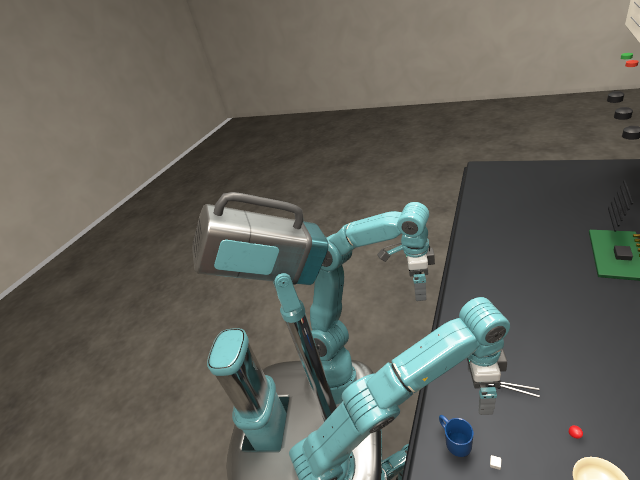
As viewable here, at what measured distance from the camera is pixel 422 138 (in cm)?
465.5

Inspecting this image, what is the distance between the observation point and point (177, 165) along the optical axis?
558.6 centimetres

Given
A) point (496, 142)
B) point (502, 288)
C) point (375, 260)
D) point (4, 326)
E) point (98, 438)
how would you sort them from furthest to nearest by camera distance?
point (496, 142), point (4, 326), point (375, 260), point (98, 438), point (502, 288)

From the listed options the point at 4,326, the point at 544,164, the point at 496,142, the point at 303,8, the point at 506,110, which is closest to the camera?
the point at 544,164

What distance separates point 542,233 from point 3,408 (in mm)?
3485

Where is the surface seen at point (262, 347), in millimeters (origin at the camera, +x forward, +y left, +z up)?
(2645, 386, -722)

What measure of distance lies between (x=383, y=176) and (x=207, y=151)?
2913 millimetres

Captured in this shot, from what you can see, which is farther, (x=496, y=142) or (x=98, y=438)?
(x=496, y=142)

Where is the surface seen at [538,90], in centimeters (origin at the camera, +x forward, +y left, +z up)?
(490.6, -272.1, 186.2)

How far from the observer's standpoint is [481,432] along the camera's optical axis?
1129mm

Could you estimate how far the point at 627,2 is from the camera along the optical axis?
4.114 metres

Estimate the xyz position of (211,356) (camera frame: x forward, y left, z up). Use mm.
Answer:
(1050, 289, -310)

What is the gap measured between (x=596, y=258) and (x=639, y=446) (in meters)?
0.728

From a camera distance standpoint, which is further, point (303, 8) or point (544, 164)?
point (303, 8)

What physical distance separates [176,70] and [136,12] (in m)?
0.856

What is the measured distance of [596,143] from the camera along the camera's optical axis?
3.791 meters

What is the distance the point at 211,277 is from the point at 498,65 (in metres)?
4.289

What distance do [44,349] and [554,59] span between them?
596.4cm

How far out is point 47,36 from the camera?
4095 mm

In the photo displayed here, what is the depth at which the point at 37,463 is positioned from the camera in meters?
2.303

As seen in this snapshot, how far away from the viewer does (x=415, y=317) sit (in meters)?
2.580

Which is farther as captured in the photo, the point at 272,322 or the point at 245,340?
the point at 272,322

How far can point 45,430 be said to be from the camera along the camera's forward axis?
97.45 inches
